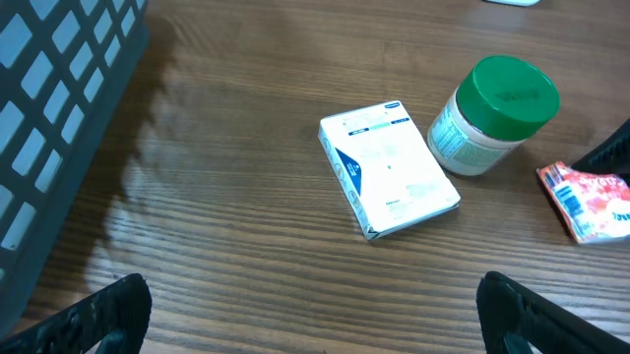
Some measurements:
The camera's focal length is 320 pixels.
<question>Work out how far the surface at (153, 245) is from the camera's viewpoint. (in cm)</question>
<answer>About 23.6 centimeters from the camera.</answer>
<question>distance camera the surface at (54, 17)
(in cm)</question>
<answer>It's roughly 18.0 centimeters from the lens.</answer>
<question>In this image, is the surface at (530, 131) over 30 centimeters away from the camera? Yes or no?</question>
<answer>No</answer>
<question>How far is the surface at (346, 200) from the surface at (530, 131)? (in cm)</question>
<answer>14.6 centimeters or so.</answer>
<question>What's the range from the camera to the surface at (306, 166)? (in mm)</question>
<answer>Maybe 281 millimeters.</answer>
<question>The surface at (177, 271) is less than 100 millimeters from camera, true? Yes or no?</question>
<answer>No</answer>
